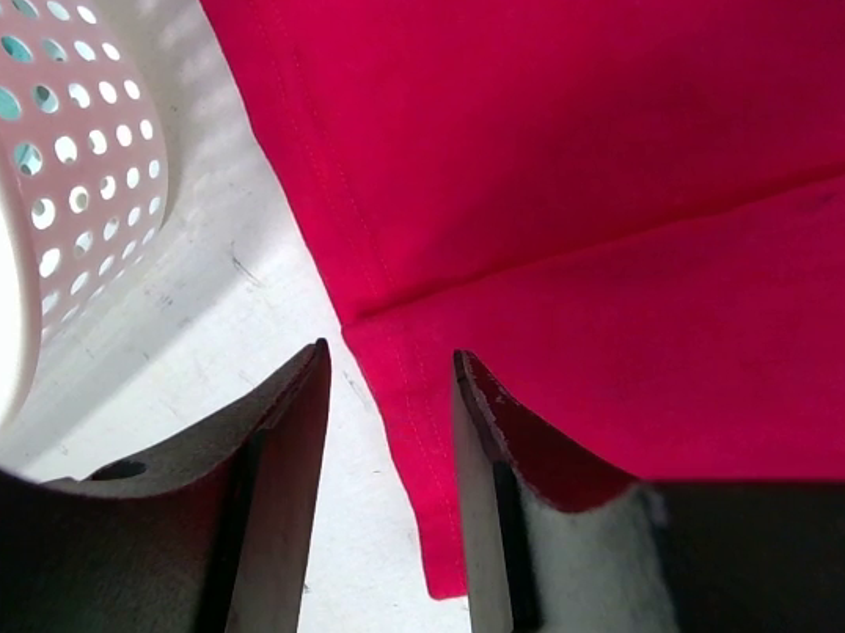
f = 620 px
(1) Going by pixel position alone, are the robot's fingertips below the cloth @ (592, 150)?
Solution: yes
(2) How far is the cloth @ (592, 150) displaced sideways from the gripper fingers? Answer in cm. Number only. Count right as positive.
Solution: 5
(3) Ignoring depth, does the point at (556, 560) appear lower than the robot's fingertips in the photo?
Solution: yes
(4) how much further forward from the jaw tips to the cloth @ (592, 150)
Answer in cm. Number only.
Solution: 5
